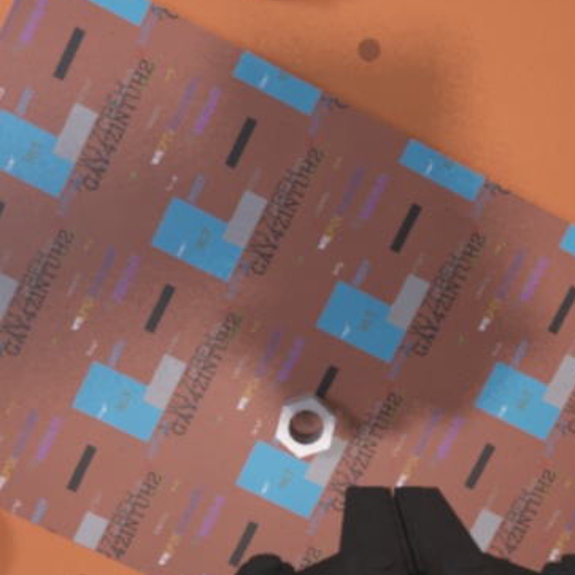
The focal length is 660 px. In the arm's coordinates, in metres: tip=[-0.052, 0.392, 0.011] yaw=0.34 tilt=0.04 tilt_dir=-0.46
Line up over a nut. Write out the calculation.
Nut: at (305, 442)
Going straight down, the gripper lands at: (360, 431)
Gap right in the picture ≈ -0.017 m
Gap up in the picture ≈ -0.001 m
Picture right, in the arm's axes = (cos(yaw), sin(yaw)) = (cos(0.34), sin(0.34)) = (0.943, 0.333)
Picture up, in the arm's axes = (-sin(yaw), cos(yaw)) = (-0.333, 0.943)
Move = gap right * picture right + gap up * picture up = -0.017 * (0.943, 0.333) + (-0.001) * (-0.333, 0.943) = (-0.016, -0.007) m
New position = tip + move = (-0.052, 0.392) + (-0.016, -0.007) = (-0.068, 0.385) m
Length of the move = sqrt((-0.016)^2 + (-0.007)^2) = 0.017 m
Lined up already (within 0.02 m)? 0.017 < 0.02, so yes
